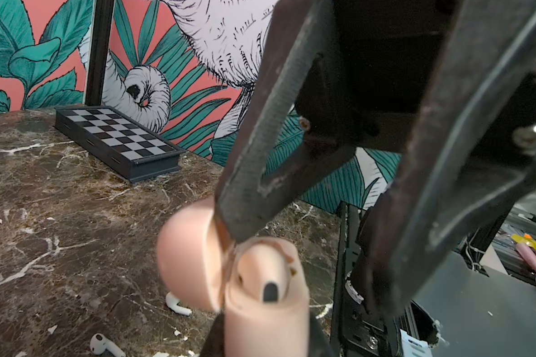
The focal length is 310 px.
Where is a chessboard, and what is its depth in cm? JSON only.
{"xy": [141, 156], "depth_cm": 55.6}
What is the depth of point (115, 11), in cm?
80.3
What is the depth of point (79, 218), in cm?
41.8
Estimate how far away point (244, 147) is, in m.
0.09
